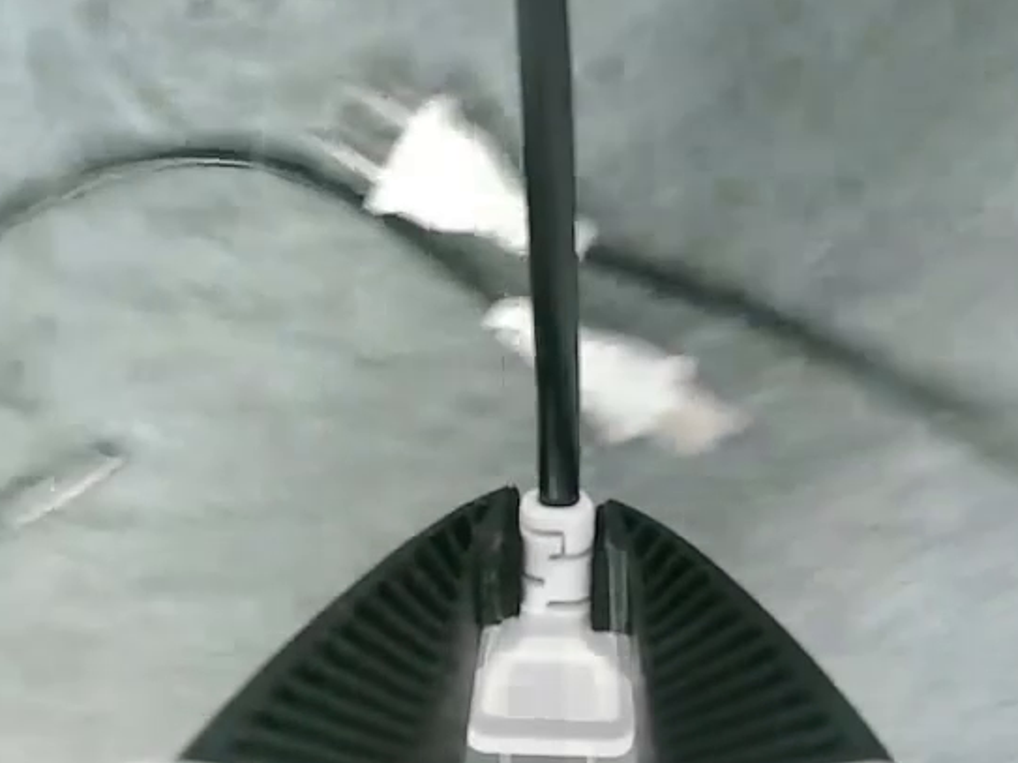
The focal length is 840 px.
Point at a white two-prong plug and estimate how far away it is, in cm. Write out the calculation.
Location: (441, 175)
Endpoints: (414, 222), (449, 97)
Apparent span = sqrt((449 - 414)^2 + (222 - 97)^2) = 130 px
True span ≈ 2.7 cm
Depth = focal length * true span / apparent span = 840 * 2.7 / 130 = 17.4 cm
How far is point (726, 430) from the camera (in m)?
0.200
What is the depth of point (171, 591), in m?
0.227
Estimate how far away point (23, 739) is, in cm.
25.6
